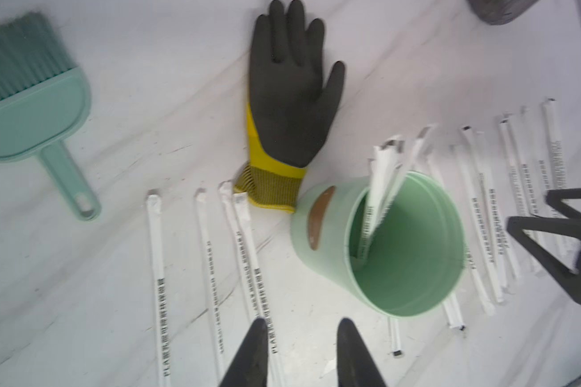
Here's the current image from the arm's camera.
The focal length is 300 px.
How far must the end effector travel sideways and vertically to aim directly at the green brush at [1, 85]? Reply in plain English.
The move is 288 mm left and 24 mm up.
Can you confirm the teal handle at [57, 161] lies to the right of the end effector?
No.
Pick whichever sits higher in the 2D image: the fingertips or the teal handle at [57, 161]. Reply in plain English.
The teal handle at [57, 161] is higher in the 2D image.
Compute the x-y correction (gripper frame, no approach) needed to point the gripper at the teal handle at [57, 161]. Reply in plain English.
The sideways and vertical offset from the gripper's axis to the teal handle at [57, 161] is 242 mm left and 40 mm down.
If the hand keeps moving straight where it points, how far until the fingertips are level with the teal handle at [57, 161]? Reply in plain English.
About 200 mm.
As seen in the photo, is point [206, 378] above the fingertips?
No.
